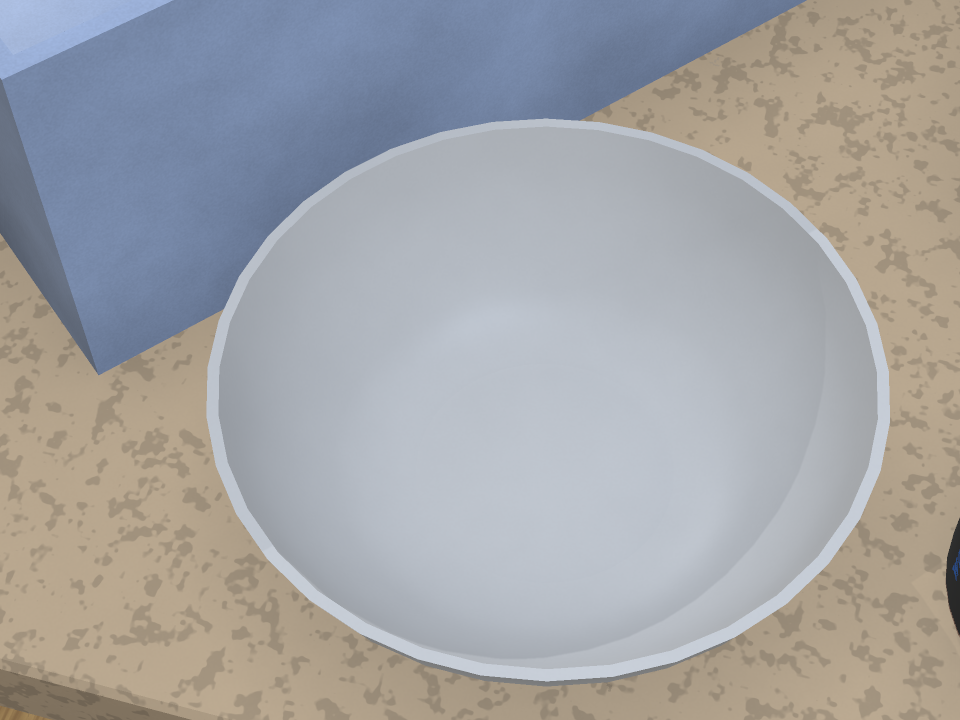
Query: How far off is point column 634, row 96 from whoever took this picture?
Result: about 58.3 centimetres
Query: Point column 891, row 627: less than 90 centimetres from camera? True or false?
Result: true
Query: Calculate the distance from point column 634, row 96 to the bowl at column 548, row 401.
Result: about 12.4 centimetres
